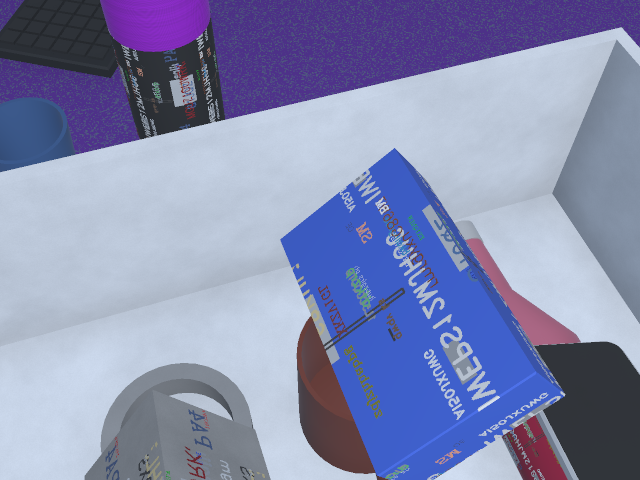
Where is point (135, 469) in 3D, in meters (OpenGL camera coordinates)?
(-0.095, -0.119, -0.378)

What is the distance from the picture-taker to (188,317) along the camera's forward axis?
0.563 m

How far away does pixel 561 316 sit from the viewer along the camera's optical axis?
0.566 meters

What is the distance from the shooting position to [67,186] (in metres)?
0.441

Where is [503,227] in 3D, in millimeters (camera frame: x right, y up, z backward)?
(154, 11, -615)

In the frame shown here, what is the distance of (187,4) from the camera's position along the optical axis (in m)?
0.503

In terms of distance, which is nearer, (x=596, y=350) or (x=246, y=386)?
(x=596, y=350)

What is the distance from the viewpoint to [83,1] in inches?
30.25

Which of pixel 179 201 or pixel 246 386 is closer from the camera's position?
pixel 179 201

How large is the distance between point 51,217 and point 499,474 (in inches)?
13.35

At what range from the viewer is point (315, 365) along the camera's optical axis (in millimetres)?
518

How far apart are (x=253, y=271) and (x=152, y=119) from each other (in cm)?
14.4

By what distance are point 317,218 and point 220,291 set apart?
15.8cm

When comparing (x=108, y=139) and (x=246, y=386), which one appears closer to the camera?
(x=246, y=386)

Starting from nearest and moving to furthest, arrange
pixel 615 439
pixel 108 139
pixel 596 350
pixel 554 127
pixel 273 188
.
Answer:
pixel 615 439
pixel 596 350
pixel 273 188
pixel 554 127
pixel 108 139

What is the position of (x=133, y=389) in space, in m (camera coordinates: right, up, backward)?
(-0.128, -0.103, -0.503)

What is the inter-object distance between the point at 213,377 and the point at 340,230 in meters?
0.152

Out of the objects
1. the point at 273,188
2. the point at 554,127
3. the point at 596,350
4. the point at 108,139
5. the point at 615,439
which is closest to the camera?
the point at 615,439

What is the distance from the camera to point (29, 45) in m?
0.724

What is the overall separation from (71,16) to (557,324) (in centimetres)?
56.8

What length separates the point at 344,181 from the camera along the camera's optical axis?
52.6cm

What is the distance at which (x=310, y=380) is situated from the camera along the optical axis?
0.526m

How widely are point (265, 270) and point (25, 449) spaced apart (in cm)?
21.5
